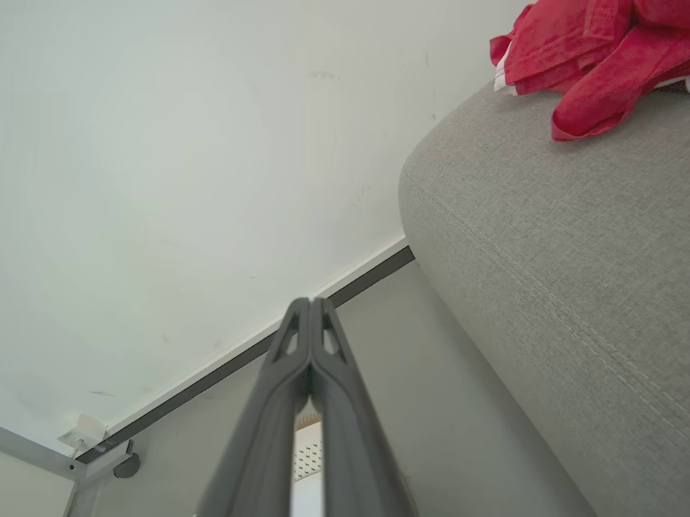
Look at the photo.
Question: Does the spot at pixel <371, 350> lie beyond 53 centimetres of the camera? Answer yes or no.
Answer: Yes.

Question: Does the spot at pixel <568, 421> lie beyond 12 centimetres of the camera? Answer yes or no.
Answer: Yes.

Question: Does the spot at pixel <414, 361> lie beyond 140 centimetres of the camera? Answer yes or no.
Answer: No.

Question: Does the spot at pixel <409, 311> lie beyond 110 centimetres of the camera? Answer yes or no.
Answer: No.

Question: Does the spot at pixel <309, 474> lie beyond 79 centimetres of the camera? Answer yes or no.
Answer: No.

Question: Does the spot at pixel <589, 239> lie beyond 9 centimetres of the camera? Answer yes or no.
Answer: Yes.

